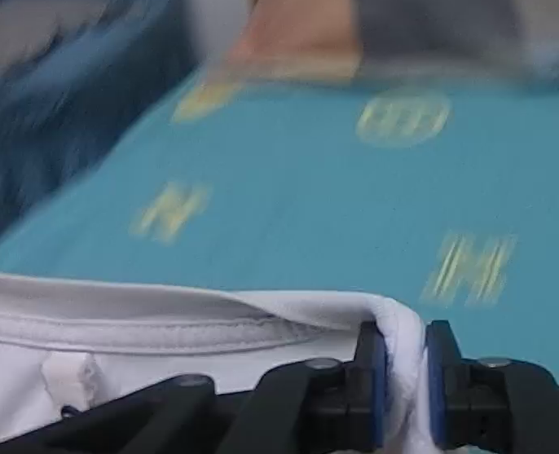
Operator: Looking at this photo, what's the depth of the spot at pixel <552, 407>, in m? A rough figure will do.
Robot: approx. 0.07 metres
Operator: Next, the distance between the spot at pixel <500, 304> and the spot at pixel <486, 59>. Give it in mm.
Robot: approx. 324 millimetres
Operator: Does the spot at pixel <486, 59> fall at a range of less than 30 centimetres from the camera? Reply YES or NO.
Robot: NO
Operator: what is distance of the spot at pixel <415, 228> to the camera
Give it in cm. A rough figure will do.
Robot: approx. 38 centimetres
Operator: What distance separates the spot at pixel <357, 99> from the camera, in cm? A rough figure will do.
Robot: approx. 54 centimetres
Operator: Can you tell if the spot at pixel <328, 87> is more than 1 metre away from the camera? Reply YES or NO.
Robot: NO
